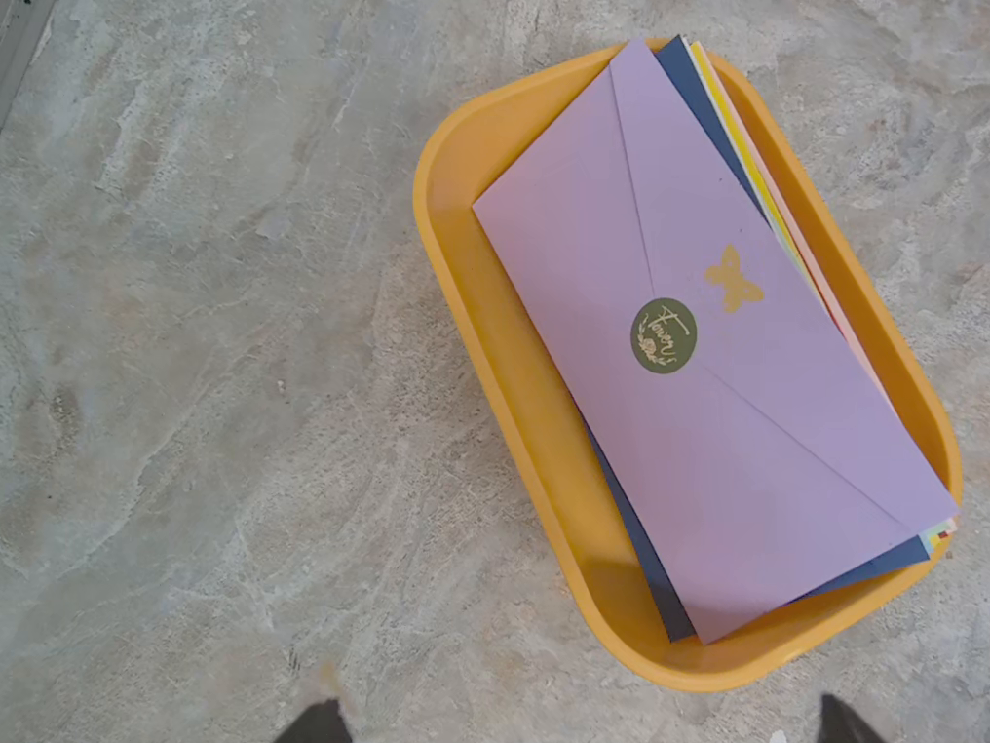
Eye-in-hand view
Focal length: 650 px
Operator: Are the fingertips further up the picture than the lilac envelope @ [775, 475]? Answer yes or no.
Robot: No.
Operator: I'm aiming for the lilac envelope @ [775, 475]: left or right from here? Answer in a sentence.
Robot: In this image, the lilac envelope @ [775, 475] sits on the gripper's right.
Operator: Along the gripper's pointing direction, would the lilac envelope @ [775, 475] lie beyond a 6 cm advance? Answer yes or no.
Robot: yes
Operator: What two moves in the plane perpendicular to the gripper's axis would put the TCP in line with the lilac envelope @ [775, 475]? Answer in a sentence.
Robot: In the tool frame, pointing the fingers straight at the lilac envelope @ [775, 475] calls for a shift of 7.3 cm right and 6.5 cm down.
